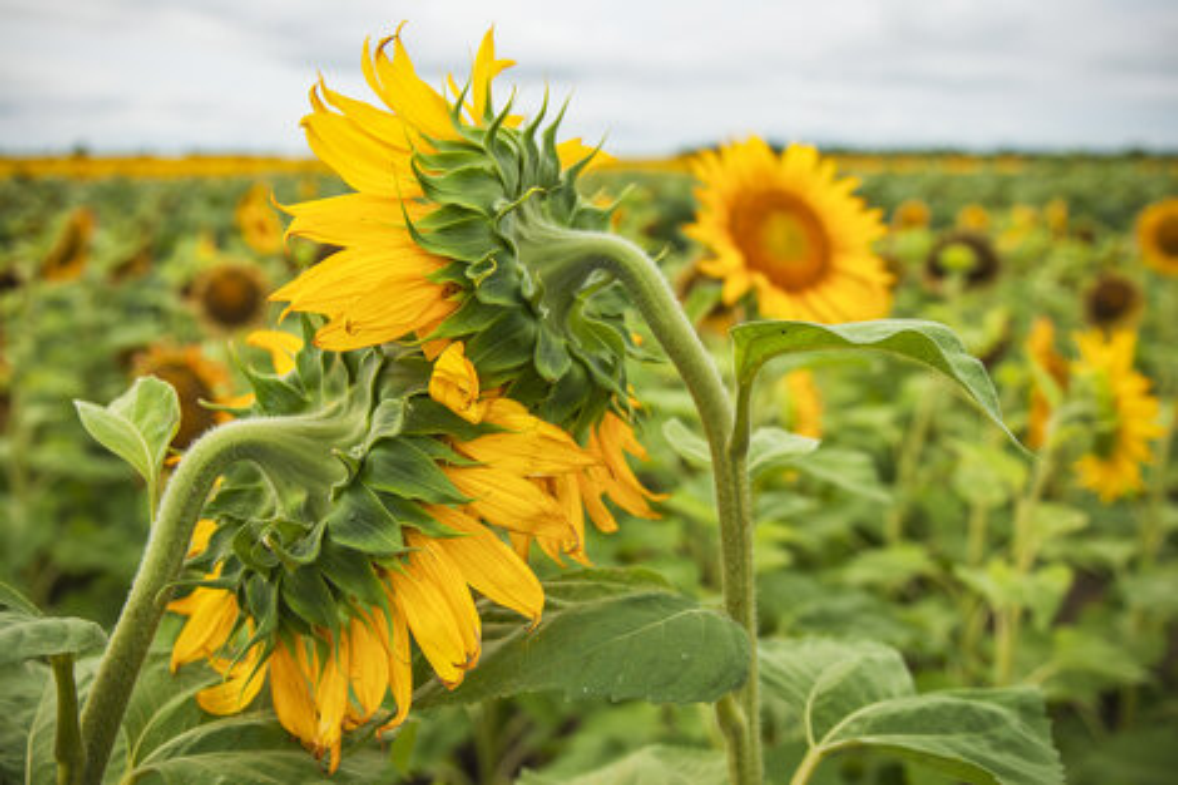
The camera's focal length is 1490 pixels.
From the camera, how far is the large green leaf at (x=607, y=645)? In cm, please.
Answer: 70.6
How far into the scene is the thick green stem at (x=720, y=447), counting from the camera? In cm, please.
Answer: 76.1
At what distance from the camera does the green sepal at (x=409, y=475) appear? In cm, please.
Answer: 66.3
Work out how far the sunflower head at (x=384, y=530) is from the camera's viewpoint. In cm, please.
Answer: 65.8
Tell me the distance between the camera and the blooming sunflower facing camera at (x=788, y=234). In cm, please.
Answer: 158.2
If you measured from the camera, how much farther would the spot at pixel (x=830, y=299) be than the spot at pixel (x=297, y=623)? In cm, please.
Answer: 86.4
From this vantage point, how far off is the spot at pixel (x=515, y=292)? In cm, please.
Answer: 68.1
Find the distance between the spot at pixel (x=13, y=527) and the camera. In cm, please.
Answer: 225.4
